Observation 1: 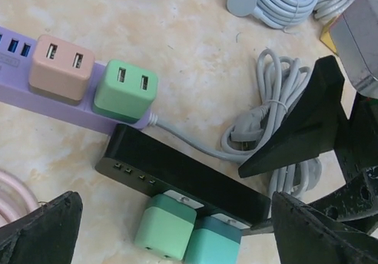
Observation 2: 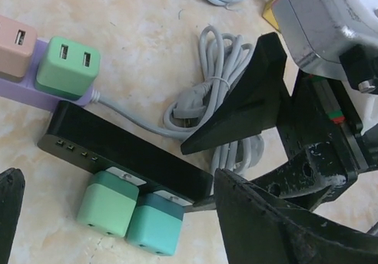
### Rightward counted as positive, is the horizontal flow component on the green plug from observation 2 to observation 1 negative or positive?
Positive.

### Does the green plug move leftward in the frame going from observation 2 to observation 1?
No.

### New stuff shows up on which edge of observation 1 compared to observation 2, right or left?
Left.

